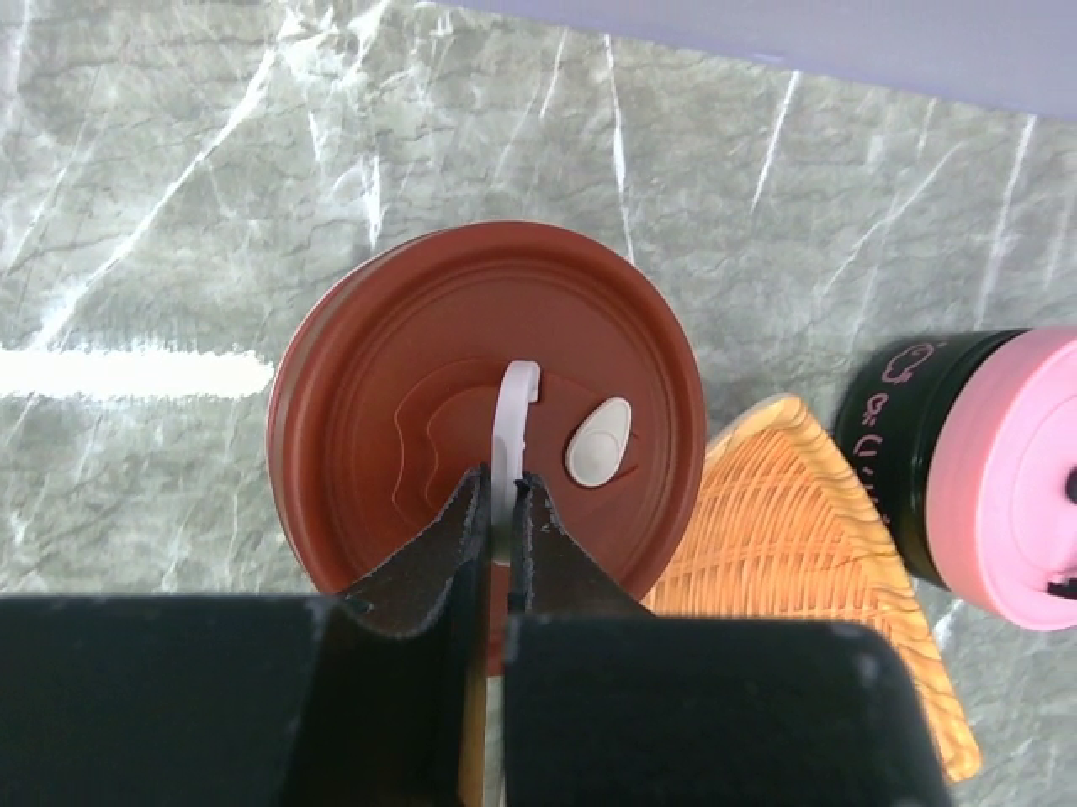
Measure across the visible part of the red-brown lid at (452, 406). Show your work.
Real span ≈ 10.9 cm
Edges: (270, 404), (704, 411)
Span in the image = √((704 − 270)² + (411 − 404)²) = 434 px
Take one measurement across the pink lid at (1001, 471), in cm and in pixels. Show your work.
Real span ≈ 10.2 cm
Edges: (1001, 348), (1001, 614)
Span in the image = 614 − 348 = 266 px
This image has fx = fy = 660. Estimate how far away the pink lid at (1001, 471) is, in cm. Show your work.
Depth = focal length × real span / span in the image = 660 × 10.2 / 266 = 25.3 cm
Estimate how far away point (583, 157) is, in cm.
25.9
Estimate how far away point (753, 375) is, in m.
0.293
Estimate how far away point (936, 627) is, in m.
0.343
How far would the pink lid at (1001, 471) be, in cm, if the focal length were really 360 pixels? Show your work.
Depth = focal length × real span / span in the image = 360 × 10.2 / 266 = 13.8 cm
